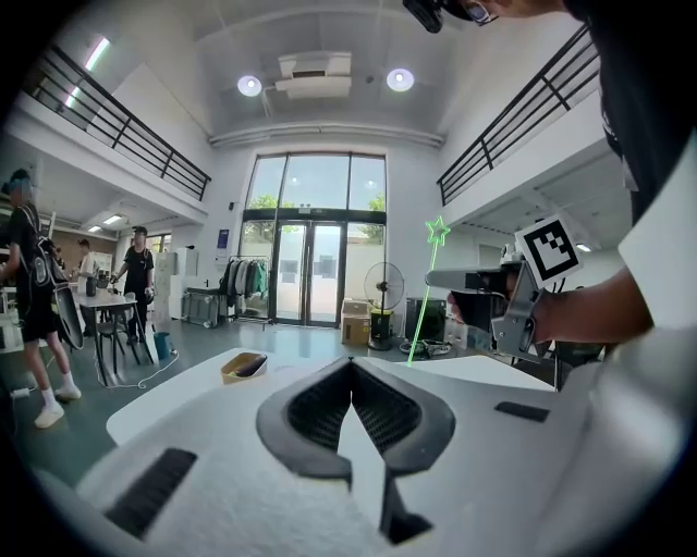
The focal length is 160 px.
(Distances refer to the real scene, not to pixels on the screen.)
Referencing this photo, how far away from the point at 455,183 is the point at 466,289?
4.339m

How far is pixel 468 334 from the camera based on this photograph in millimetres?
2982

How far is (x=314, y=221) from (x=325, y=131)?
2510 millimetres

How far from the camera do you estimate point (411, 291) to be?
3.700 m

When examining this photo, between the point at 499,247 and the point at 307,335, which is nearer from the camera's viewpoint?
the point at 307,335

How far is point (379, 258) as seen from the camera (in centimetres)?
395.9

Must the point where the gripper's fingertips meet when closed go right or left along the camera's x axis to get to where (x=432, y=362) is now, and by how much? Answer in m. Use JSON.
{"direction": "right", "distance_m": 0.374}

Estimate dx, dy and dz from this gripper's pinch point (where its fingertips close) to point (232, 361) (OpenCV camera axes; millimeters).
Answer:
(-408, 236, 349)

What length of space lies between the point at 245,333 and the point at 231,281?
45.58 inches

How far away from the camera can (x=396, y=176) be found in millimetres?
3751

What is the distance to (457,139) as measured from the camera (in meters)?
2.789

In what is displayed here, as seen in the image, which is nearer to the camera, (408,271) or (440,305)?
(440,305)

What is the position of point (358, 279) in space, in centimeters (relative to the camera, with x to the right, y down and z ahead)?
(23.7, 3.3, 391.1)

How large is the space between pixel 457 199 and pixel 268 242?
4439mm

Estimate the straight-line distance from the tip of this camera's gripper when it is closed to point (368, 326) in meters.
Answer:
2.973

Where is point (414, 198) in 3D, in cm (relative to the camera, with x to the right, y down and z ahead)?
(164.5, -199.7, 374.3)

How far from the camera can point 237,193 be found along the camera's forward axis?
3.524 metres

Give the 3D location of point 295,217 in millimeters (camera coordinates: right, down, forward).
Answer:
(-1315, -1504, 3822)

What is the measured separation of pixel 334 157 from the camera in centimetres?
400.4

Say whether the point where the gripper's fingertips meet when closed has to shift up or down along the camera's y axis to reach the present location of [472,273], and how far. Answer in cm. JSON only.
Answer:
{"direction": "up", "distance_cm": 5.9}

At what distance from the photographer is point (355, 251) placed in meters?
3.934

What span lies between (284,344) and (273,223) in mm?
2898

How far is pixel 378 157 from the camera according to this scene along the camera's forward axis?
401.5cm

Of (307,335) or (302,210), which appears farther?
(302,210)

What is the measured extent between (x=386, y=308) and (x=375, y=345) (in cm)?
101.0
